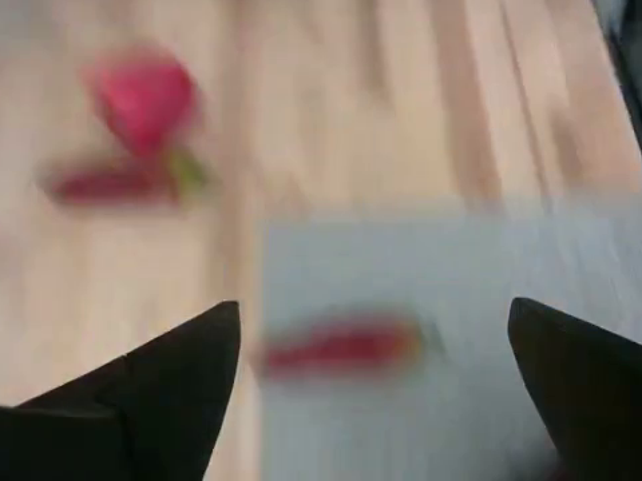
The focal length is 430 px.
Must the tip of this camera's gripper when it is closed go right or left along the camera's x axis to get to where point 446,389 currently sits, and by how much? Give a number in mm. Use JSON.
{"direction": "right", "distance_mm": 80}

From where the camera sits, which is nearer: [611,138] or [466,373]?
[466,373]

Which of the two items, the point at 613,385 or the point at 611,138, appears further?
the point at 611,138

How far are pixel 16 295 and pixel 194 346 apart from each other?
34.3 cm

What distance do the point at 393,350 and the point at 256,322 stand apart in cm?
10.8

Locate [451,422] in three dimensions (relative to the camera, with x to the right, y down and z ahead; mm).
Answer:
(96, 134, 312)

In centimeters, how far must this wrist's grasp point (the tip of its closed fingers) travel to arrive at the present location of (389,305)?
23.8

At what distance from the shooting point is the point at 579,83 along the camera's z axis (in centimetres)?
40.7

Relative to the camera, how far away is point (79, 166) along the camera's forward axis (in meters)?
0.38

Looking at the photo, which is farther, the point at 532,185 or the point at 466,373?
the point at 532,185

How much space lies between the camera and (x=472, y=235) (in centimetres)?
35.9

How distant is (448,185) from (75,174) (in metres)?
0.32

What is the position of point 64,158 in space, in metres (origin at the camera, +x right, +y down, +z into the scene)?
(-0.225, -0.072, 0.385)

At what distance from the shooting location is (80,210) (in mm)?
369

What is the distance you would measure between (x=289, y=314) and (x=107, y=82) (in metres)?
0.23

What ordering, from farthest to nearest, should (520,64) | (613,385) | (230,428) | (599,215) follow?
(520,64)
(599,215)
(230,428)
(613,385)

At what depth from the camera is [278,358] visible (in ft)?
1.07

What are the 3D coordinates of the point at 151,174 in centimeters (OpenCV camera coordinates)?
(-14.3, -5.6, 37.1)

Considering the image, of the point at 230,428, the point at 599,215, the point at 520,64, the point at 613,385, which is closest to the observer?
the point at 613,385

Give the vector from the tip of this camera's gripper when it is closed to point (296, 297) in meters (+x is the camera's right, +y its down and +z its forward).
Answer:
(-0.033, 0.025, 0.235)

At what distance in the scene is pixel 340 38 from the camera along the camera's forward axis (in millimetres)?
428

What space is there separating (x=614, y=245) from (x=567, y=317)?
0.33 m

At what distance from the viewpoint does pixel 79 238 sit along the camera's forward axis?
0.36 meters

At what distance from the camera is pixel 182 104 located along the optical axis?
1.237 feet

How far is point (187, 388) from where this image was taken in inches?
3.06

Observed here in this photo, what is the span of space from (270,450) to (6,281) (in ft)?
0.82

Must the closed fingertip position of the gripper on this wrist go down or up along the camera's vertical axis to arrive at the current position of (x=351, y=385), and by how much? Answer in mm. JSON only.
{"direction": "down", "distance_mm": 88}
